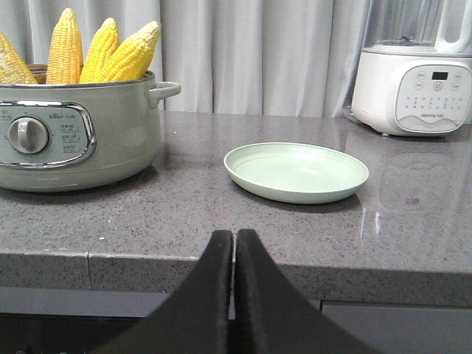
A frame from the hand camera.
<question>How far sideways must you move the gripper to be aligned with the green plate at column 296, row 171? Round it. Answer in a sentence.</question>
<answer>Measured sideways from the fingers, the position of the green plate at column 296, row 171 is 9 centimeters to the right.</answer>
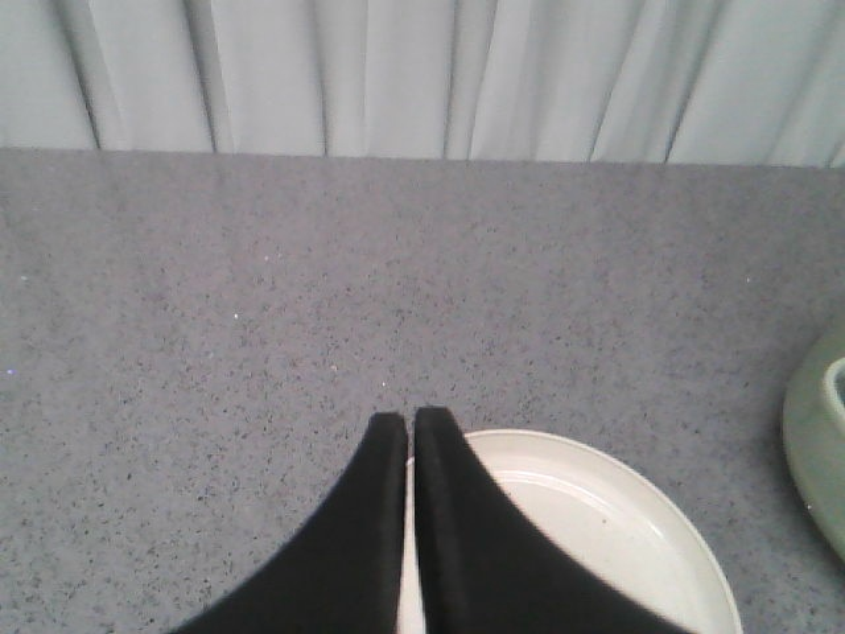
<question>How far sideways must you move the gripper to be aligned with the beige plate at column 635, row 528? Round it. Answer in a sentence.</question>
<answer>Measured sideways from the fingers, the position of the beige plate at column 635, row 528 is 13 centimeters to the right.</answer>
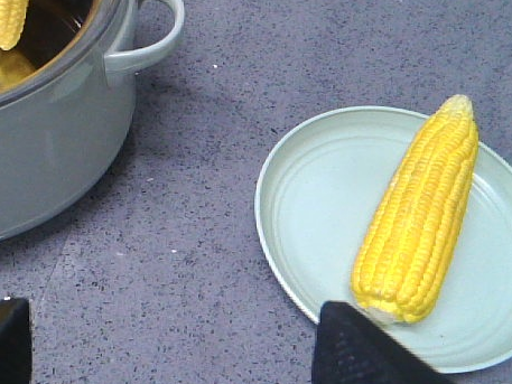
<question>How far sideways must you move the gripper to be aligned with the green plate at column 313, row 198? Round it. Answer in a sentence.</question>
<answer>Measured sideways from the fingers, the position of the green plate at column 313, row 198 is 10 centimeters to the right.</answer>
